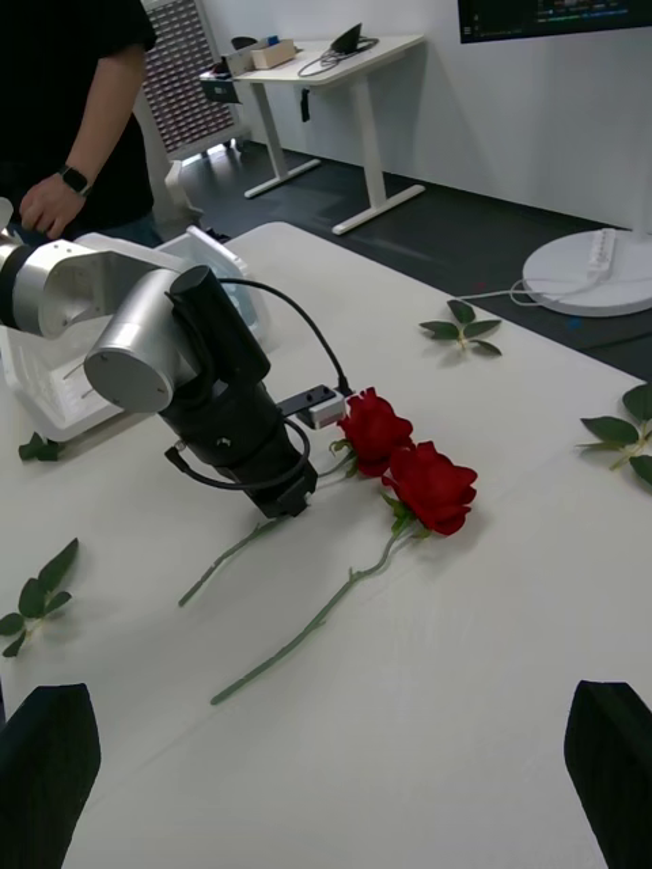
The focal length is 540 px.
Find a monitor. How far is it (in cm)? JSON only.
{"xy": [474, 19], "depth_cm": 168.2}
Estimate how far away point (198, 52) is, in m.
3.82
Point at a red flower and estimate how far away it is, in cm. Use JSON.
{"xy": [428, 484], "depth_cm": 49.2}
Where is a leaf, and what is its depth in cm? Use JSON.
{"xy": [53, 575], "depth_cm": 59.4}
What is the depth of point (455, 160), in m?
2.64
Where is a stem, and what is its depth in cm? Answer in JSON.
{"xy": [257, 532], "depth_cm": 56.9}
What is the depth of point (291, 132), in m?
3.75
